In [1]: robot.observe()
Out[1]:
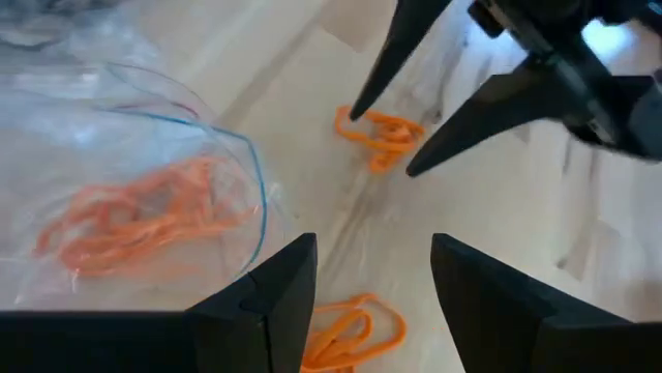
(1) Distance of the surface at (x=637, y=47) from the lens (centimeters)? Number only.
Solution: 46.2
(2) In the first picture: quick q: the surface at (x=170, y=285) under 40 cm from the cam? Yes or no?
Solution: Yes
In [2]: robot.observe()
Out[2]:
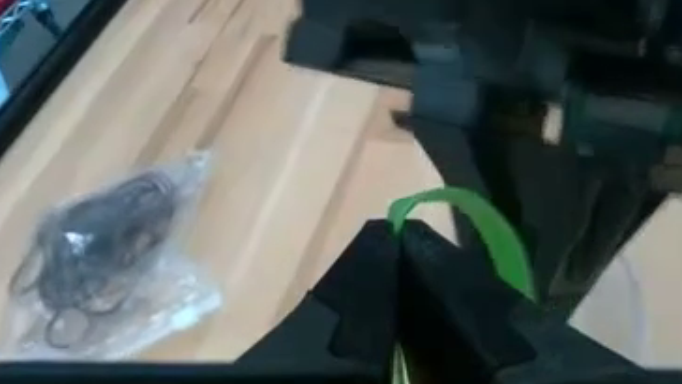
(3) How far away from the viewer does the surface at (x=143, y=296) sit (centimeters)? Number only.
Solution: 36.5
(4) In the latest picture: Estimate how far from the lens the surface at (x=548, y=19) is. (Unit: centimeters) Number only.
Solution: 13.7
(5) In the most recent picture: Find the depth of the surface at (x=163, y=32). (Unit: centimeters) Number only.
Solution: 55.8
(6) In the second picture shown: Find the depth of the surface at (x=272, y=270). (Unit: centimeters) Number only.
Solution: 36.3
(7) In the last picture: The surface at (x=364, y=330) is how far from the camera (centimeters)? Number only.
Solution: 6.8
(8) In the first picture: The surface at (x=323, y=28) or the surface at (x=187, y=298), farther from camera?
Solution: surface at (x=323, y=28)
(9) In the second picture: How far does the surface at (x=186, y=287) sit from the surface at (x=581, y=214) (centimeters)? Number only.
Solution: 25.9
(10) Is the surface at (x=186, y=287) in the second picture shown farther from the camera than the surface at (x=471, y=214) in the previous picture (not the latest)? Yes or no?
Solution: Yes
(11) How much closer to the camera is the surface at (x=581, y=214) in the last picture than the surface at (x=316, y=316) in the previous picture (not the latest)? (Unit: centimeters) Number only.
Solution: 5.0
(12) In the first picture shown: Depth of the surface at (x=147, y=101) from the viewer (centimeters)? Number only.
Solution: 20.7
